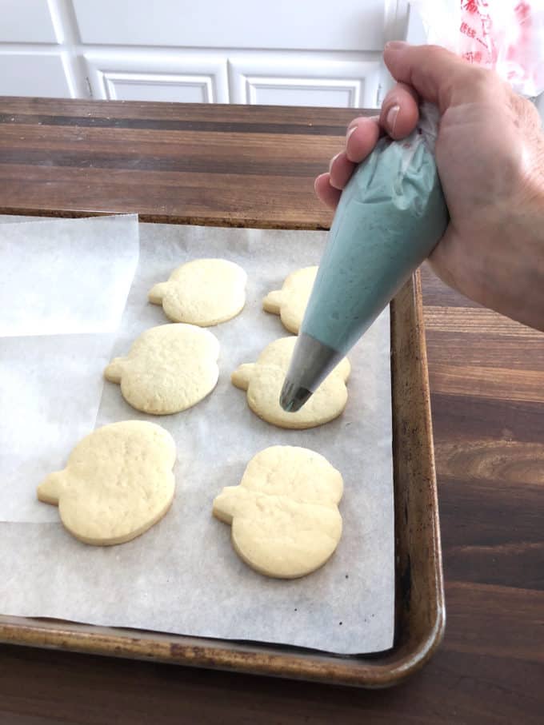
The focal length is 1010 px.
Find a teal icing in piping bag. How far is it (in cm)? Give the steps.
Location: (370, 252)
Edges: (290, 408), (437, 110)
Apparent size = √((437 - 290)² + (408 - 110)²) = 332 px
True size ≈ 14.2 cm
Depth = focal length · true size / apparent size = 1010 · 14.2 / 332 = 43.2 cm
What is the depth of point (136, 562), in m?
0.49
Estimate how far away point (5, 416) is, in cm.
56.8
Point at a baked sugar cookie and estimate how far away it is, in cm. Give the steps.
Location: (114, 483)
Edges: (63, 523), (170, 436)
Apparent size = √((170 - 63)² + (523 - 436)²) = 138 px
True size ≈ 7.1 cm
Depth = focal length · true size / apparent size = 1010 · 7.1 / 138 = 52.0 cm
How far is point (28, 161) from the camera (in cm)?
73.4
